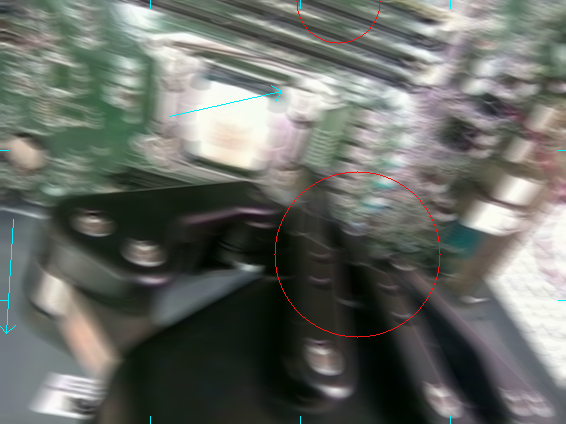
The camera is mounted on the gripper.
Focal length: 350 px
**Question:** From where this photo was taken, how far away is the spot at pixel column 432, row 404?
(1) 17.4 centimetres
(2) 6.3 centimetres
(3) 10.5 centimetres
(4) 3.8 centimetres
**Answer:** 2

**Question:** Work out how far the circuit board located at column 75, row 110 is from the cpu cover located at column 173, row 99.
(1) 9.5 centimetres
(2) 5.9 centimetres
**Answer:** 2

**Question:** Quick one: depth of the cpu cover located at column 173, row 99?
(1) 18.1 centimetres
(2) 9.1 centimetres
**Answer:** 1

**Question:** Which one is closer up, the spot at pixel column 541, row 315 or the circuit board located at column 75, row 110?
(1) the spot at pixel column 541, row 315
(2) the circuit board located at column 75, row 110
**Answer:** 1

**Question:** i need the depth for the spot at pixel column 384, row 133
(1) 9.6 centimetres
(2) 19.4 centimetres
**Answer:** 2

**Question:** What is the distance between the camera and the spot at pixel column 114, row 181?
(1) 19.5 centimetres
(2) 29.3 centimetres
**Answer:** 1

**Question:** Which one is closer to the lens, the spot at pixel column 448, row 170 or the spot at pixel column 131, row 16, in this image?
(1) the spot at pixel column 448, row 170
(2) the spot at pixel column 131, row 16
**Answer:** 2

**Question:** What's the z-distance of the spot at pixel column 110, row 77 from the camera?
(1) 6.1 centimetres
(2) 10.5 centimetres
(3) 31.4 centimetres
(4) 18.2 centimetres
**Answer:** 4

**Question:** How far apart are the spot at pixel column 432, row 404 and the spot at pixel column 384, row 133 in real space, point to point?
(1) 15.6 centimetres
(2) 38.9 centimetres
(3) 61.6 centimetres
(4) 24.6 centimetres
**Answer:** 1

